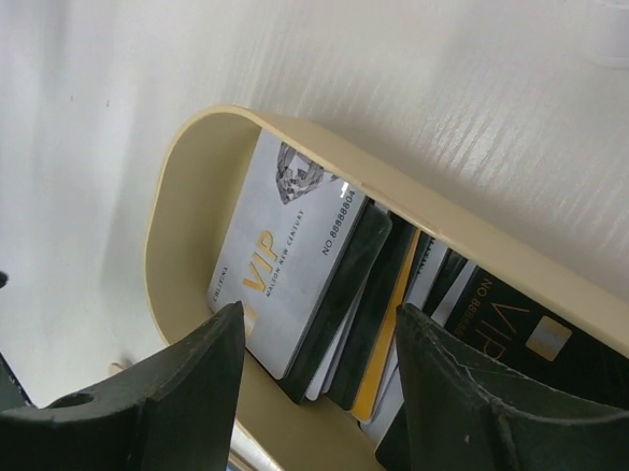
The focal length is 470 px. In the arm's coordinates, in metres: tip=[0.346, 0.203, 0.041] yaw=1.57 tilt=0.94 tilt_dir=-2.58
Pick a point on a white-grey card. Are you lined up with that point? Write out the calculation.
White-grey card: pixel (298, 204)
Spot straight below the gripper: (345, 303)
Offset right in the picture ≈ -0.020 m
Offset up in the picture ≈ 0.034 m
Picture right, in the arm's axes = (cos(yaw), sin(yaw)) = (cos(1.57), sin(1.57)) = (0.001, 1.000)
Picture up, in the arm's axes = (-sin(yaw), cos(yaw)) = (-1.000, 0.001)
Move = offset right × picture right + offset up × picture up = -0.020 × (0.001, 1.000) + 0.034 × (-1.000, 0.001) = (-0.034, -0.020) m
New position = tip + move = (0.346, 0.203) + (-0.034, -0.020) = (0.312, 0.183) m
Distance to move = √((-0.034)² + (-0.020)²) = 0.039 m
Lined up (within 0.02 m)? 0.039 ≥ 0.02, so no
